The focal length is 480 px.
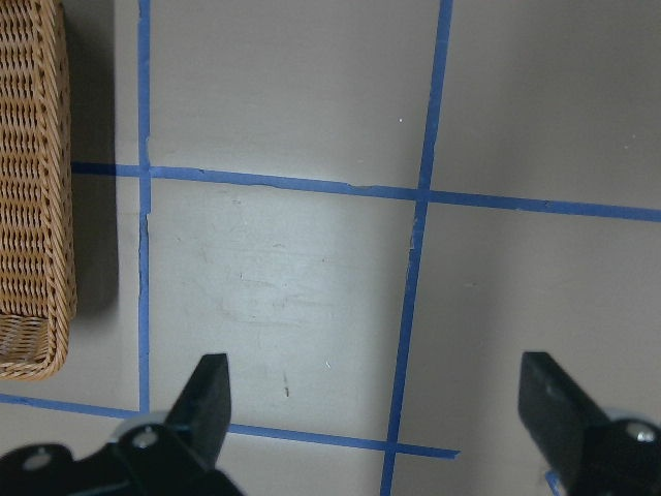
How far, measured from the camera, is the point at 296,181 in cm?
40.8

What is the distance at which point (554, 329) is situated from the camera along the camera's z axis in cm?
41.7

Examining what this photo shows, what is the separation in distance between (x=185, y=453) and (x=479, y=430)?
0.403 m

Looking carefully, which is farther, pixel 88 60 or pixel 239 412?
pixel 239 412

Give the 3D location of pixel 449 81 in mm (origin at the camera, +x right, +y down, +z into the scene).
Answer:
(87, -130, 381)

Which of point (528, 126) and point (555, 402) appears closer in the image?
point (555, 402)

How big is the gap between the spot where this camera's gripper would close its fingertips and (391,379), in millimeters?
294

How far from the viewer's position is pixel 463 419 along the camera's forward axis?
0.442 m

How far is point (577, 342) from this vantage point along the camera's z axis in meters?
0.418

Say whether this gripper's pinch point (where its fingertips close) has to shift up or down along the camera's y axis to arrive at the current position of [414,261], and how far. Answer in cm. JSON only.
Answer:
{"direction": "up", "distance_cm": 2.5}

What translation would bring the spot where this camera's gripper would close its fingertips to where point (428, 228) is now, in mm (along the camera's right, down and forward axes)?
(64, -53, 248)

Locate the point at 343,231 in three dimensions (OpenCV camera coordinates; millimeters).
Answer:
(4, -12, 414)

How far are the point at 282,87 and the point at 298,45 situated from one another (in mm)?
34

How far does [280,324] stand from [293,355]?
3.2 cm

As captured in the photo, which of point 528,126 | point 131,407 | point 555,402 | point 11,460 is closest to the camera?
point 11,460

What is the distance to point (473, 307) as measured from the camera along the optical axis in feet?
1.375

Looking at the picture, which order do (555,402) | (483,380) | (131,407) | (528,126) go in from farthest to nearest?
(131,407) > (483,380) > (528,126) > (555,402)

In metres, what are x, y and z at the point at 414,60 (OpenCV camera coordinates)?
(0.060, -0.146, 0.380)

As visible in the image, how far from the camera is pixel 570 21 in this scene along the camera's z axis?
36.5 centimetres

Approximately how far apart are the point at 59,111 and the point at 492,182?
345 millimetres

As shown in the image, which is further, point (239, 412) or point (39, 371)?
point (239, 412)

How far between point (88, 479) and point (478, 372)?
385 mm

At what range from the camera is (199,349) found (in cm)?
44.8

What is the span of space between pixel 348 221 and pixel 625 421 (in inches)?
12.53

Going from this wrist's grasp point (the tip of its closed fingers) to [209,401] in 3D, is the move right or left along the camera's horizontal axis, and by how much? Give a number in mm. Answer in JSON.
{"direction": "left", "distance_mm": 44}

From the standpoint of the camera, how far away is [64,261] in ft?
1.277

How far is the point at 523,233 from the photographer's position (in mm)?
402
